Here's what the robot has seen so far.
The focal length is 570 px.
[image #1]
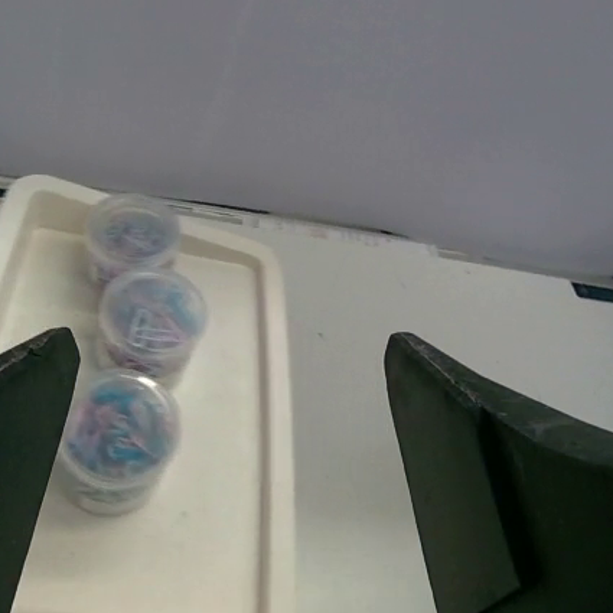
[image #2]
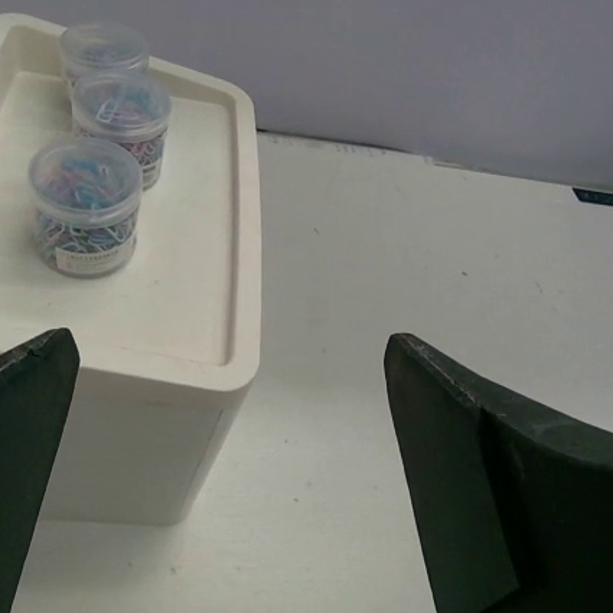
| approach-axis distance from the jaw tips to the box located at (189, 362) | 7.2 centimeters. |
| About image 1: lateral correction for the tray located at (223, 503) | Left 0.9 centimeters. |
